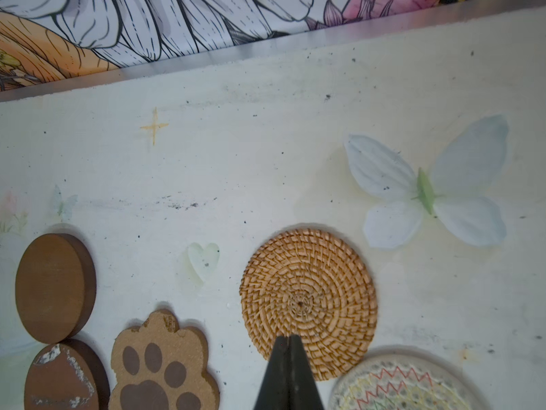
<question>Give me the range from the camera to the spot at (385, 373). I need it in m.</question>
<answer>0.153m</answer>
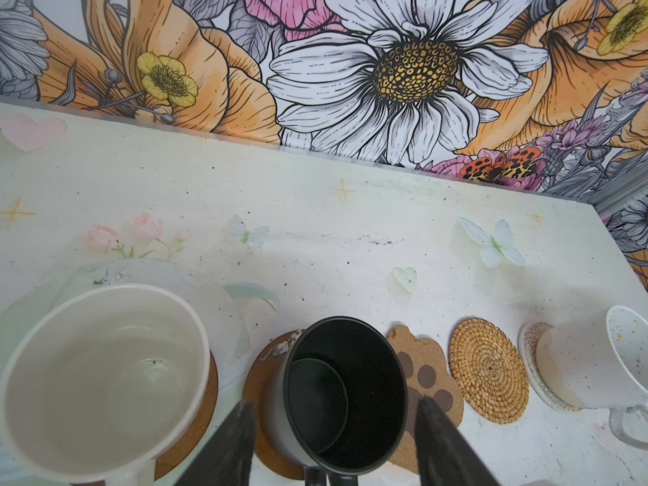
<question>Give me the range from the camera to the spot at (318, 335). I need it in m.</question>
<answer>0.217m</answer>
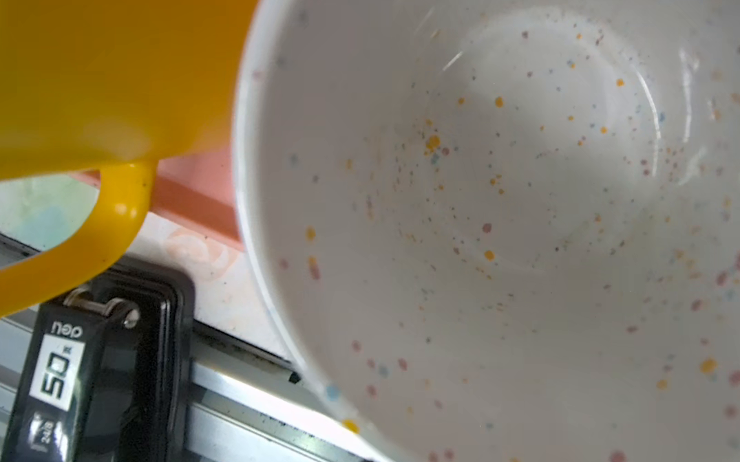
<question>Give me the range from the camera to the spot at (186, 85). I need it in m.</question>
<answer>0.108m</answer>
